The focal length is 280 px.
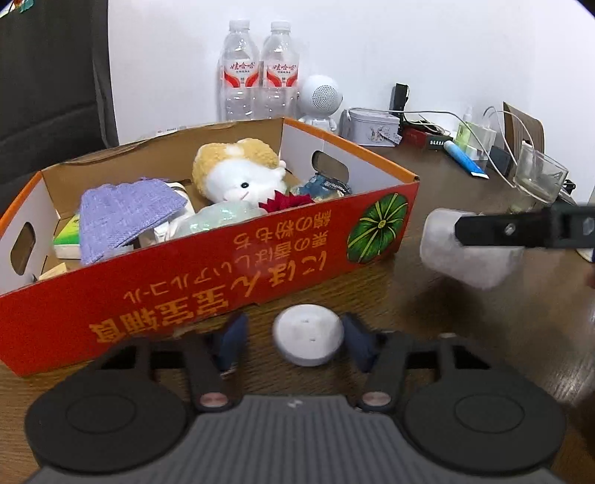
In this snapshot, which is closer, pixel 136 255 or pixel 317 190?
pixel 136 255

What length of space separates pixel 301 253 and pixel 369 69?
1.674 ft

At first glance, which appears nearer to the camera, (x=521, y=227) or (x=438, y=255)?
(x=521, y=227)

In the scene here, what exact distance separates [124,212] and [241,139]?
0.178 meters

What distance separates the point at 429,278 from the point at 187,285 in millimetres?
181

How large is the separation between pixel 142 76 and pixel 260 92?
0.646ft

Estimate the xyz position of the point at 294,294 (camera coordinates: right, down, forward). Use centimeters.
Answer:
(-0.2, 2.9, 18.9)

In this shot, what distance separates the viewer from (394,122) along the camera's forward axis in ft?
1.584

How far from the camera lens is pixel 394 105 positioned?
21.18 inches

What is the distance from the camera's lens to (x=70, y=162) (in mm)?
221

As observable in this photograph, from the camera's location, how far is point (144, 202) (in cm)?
20.2

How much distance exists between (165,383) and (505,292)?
272 millimetres

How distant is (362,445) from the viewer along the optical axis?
0.045 metres

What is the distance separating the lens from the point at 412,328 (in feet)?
0.555

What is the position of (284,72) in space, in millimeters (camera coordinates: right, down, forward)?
(-20, -276, 365)

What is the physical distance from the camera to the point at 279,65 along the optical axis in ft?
1.174

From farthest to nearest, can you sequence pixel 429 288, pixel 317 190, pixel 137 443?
pixel 317 190, pixel 429 288, pixel 137 443

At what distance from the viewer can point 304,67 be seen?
1.401 feet

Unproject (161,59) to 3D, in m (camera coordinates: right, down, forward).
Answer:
(-0.212, -0.300, 0.319)

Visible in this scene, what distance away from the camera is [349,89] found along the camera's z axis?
19.31 inches

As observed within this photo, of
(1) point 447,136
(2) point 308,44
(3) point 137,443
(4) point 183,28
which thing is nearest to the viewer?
(3) point 137,443

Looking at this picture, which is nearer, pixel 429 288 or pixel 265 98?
pixel 429 288

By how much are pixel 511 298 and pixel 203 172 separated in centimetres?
31.1
